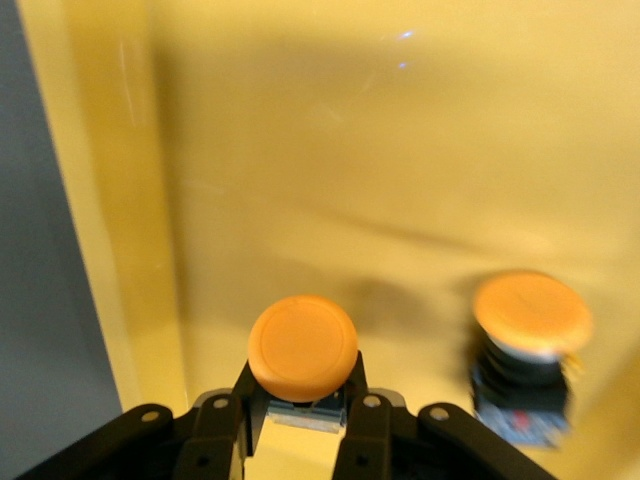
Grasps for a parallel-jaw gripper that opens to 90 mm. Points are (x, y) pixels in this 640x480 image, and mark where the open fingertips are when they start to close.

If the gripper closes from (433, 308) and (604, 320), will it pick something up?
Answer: Yes

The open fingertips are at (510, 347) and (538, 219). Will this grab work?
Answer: No

